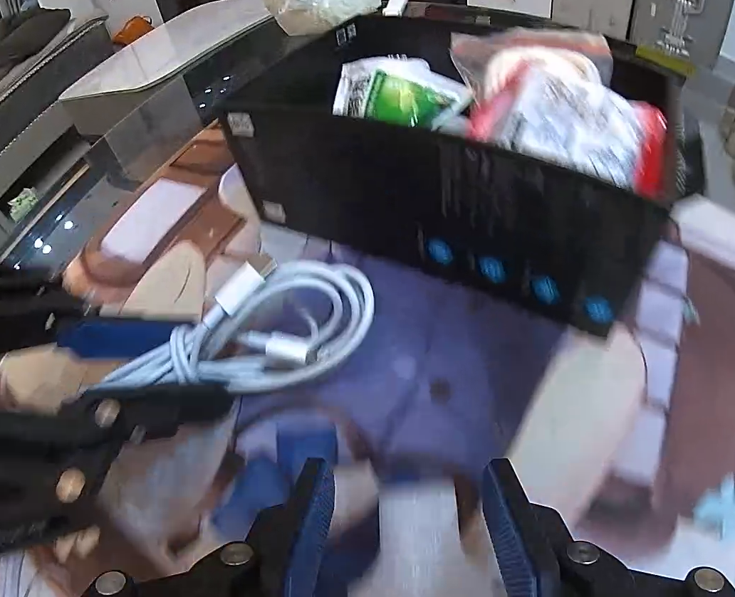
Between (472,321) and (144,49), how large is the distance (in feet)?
3.945

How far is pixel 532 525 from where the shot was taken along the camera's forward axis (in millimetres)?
78

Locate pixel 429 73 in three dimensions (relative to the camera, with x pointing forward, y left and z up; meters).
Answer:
(0.191, -0.027, 0.110)

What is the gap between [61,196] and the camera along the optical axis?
1.029 feet

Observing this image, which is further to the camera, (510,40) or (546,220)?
(510,40)

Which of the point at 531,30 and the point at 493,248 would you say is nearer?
the point at 493,248

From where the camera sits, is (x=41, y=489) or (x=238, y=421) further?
(x=238, y=421)

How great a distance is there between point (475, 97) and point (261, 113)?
98 mm

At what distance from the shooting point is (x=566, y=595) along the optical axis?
0.058 metres

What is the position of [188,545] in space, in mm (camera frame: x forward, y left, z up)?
(131, 68, -86)

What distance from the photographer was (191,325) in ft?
0.540

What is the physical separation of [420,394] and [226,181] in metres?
0.182

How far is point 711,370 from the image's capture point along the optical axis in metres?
0.139

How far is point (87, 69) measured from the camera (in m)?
1.288

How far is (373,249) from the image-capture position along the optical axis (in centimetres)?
19.5

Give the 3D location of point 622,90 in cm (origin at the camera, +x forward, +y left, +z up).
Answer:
(18.1, -12.7, 11.4)

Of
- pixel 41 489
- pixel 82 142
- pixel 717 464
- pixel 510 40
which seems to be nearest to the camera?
pixel 41 489

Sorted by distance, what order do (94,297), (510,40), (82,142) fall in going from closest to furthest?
(510,40)
(94,297)
(82,142)

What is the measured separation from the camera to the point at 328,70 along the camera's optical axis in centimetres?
21.7

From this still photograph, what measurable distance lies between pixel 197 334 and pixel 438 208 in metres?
0.102

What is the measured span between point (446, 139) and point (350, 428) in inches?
4.12

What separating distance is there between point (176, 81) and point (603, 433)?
1.673 feet

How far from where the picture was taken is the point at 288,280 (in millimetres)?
188
